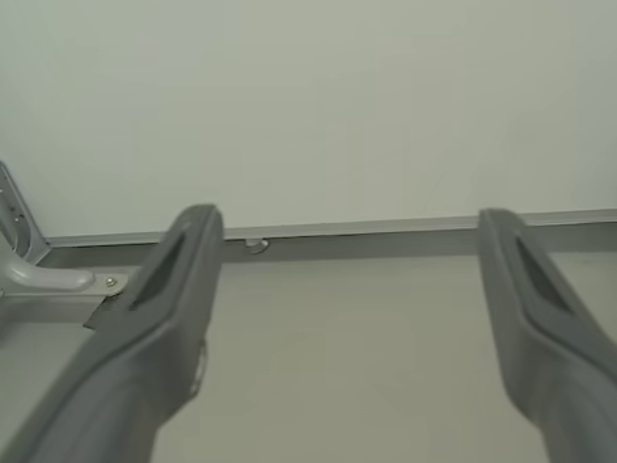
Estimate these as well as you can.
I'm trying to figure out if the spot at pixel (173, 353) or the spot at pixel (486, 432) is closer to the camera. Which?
the spot at pixel (173, 353)
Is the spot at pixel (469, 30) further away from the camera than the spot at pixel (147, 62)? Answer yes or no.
no
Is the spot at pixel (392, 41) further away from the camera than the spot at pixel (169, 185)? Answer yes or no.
no
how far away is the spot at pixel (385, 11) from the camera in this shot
0.731 m
